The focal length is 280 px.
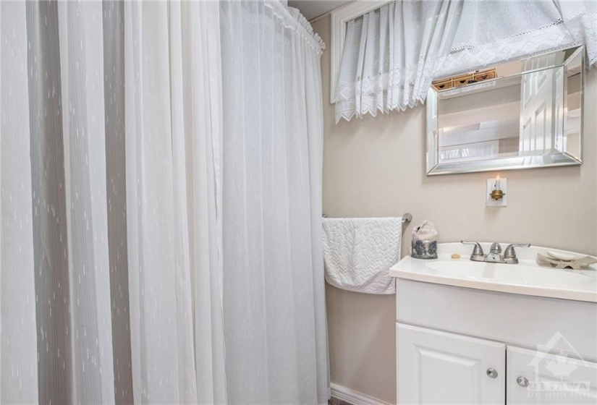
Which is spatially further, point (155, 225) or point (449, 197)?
point (449, 197)

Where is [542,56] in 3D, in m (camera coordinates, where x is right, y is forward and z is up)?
(0.98, 1.12, 0.59)

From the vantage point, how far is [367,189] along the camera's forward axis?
5.05 feet

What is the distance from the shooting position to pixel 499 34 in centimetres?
118

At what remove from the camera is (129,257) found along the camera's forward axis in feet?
2.18

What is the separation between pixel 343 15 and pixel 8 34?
152 centimetres

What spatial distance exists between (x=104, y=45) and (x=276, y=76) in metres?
0.70

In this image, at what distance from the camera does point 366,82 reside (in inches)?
58.3

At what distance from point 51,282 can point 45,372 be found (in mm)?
183

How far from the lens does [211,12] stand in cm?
91

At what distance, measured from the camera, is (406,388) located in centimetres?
102

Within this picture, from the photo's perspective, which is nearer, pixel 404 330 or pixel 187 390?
pixel 187 390

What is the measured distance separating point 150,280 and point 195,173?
32 centimetres

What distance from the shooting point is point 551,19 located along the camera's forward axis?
1085mm

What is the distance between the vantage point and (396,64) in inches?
54.7

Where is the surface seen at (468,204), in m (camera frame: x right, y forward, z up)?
(0.79, 1.28, -0.01)

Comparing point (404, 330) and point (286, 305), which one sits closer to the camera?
point (404, 330)

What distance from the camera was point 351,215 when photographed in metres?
1.59

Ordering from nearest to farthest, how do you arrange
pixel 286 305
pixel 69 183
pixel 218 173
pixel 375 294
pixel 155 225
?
pixel 69 183
pixel 155 225
pixel 218 173
pixel 286 305
pixel 375 294

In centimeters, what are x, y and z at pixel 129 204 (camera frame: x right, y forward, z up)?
(-41, 67, 0)

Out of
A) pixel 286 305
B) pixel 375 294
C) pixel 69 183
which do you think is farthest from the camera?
pixel 375 294

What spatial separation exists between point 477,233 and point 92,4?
154cm

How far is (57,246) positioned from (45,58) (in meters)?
0.40
